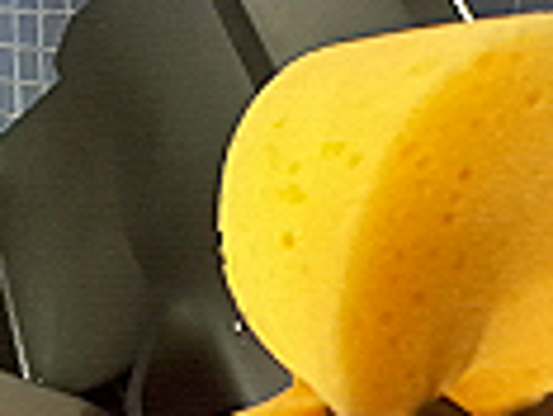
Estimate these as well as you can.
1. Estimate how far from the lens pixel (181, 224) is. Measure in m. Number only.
0.263
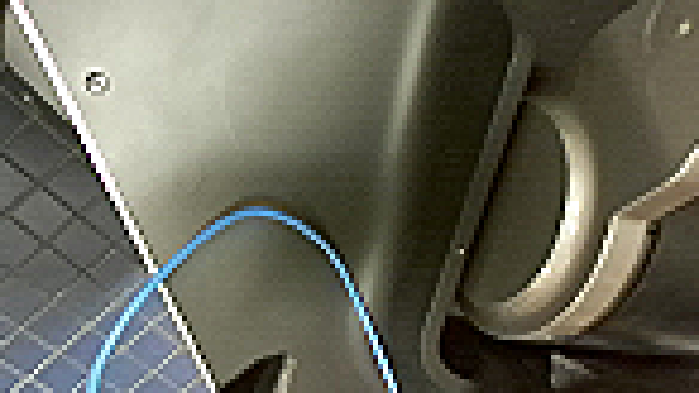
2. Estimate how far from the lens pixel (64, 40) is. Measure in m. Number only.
0.183
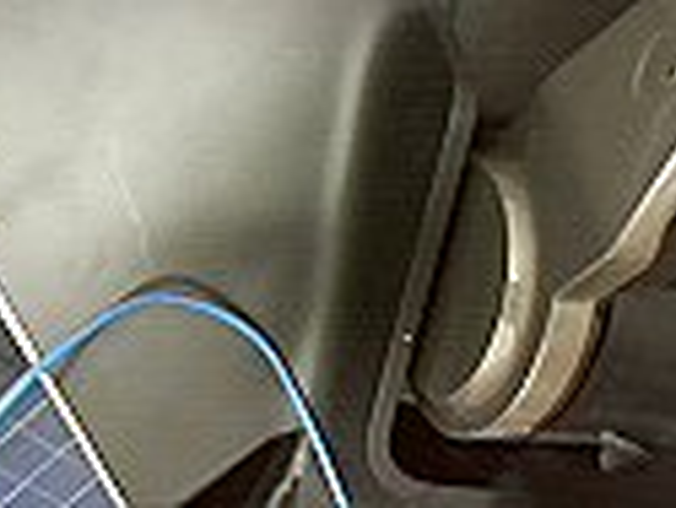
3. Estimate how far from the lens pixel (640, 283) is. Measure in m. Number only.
0.147
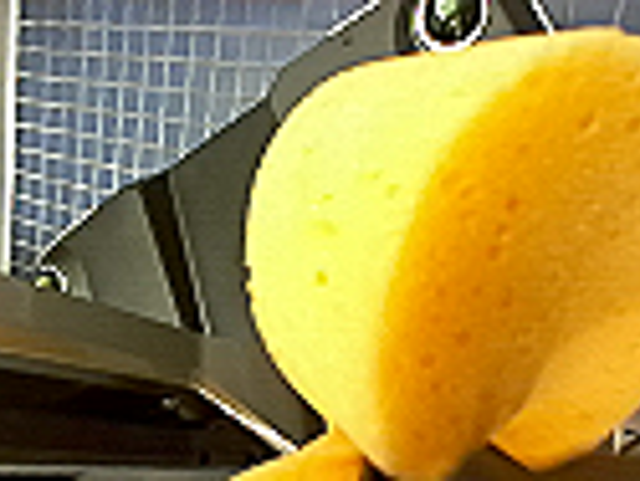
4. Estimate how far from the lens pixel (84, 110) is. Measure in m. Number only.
0.918
